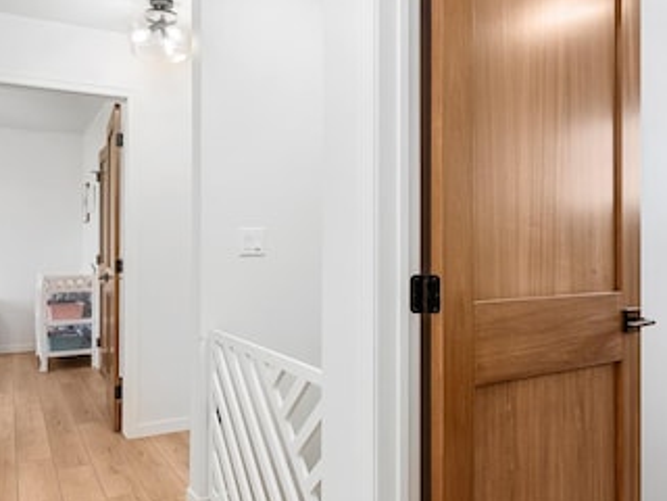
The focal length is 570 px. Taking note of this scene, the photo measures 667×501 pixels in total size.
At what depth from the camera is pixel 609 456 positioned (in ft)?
5.61

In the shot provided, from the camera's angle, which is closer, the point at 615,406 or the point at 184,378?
the point at 615,406

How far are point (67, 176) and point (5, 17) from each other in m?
3.55

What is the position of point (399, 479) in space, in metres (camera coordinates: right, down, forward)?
(0.14, 0.52, 1.31)

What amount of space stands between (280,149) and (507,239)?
1.52 m

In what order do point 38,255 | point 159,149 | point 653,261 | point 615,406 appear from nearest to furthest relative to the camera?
1. point 615,406
2. point 653,261
3. point 159,149
4. point 38,255

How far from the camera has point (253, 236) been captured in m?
2.64

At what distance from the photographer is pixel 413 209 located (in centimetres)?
134

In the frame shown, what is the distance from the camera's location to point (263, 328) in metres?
2.66

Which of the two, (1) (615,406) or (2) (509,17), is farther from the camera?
(1) (615,406)

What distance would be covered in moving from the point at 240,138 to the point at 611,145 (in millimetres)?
1527

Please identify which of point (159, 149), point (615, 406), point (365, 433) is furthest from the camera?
point (159, 149)

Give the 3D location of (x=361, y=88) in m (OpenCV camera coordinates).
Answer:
(0.06, -0.37, 1.34)

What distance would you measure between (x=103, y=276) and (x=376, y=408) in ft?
11.9

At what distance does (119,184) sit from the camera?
362 centimetres

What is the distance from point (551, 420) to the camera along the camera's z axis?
1.55 metres

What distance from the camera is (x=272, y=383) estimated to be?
2.07 m

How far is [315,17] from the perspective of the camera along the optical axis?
280cm

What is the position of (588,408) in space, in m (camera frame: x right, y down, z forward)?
(0.70, 0.44, 1.65)

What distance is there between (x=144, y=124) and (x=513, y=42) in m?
2.64

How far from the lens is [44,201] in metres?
6.32

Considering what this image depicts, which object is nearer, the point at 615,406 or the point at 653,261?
the point at 615,406

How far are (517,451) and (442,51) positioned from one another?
989 mm
